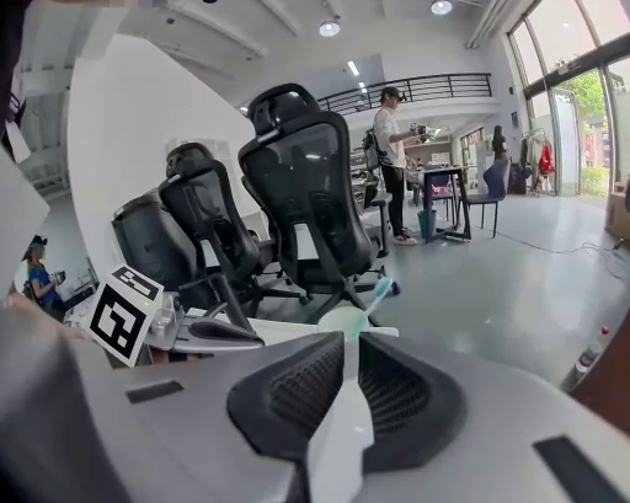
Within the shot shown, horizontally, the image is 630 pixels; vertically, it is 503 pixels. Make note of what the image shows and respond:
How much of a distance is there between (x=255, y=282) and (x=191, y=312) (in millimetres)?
753

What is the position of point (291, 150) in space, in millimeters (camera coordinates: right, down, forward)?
(-98, -366, 637)

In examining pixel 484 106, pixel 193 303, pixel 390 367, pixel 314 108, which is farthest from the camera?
pixel 484 106

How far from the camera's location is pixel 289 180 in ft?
2.39

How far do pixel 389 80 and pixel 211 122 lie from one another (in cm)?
459.2

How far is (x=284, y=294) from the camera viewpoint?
1.33 meters

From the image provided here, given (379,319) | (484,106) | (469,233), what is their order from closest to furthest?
(379,319) < (469,233) < (484,106)

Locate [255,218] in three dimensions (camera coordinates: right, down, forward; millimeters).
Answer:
(-924, -502, 2849)

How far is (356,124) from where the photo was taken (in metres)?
4.62

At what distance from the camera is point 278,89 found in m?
0.53

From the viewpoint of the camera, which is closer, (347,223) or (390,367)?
(390,367)

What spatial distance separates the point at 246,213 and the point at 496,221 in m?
3.22

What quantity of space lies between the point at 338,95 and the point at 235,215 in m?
5.72

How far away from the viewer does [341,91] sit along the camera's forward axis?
4.39 meters

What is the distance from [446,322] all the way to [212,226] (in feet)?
4.46

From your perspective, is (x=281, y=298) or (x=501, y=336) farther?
(x=281, y=298)

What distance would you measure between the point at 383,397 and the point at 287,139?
0.73m

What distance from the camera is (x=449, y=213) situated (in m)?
2.08

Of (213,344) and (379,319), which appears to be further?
(379,319)

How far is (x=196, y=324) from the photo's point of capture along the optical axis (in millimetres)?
218

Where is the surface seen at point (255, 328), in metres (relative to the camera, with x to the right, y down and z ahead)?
(-0.153, 0.191, 0.450)

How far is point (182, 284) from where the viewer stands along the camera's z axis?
3.794 ft

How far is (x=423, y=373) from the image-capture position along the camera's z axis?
0.06 meters
